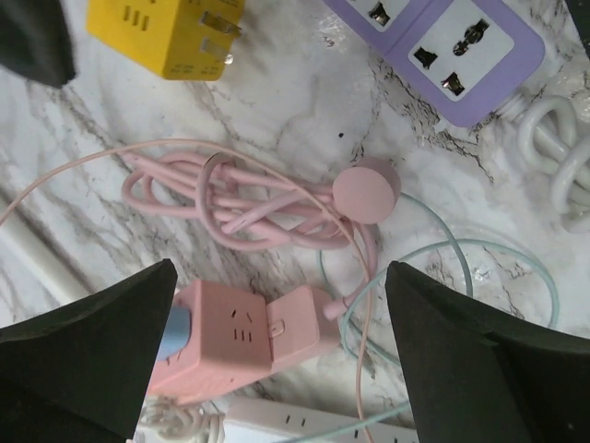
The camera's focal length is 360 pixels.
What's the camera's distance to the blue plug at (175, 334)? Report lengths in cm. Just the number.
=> 21.8
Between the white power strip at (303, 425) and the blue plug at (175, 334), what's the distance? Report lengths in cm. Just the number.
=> 13.8
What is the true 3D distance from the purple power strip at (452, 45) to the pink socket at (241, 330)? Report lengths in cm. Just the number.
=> 20.5
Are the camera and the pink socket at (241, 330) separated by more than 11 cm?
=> Yes
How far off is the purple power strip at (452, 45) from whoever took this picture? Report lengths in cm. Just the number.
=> 16.7
